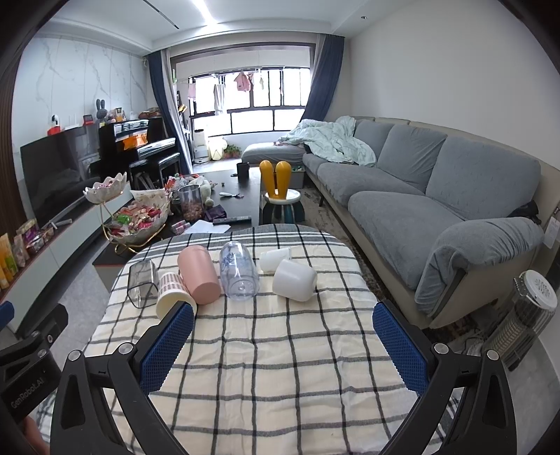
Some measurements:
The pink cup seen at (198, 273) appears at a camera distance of 37cm.
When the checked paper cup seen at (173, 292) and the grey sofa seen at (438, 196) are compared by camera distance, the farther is the grey sofa.
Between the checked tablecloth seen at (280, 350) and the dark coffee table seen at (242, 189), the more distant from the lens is the dark coffee table.
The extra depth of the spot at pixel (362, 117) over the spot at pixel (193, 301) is 211cm.
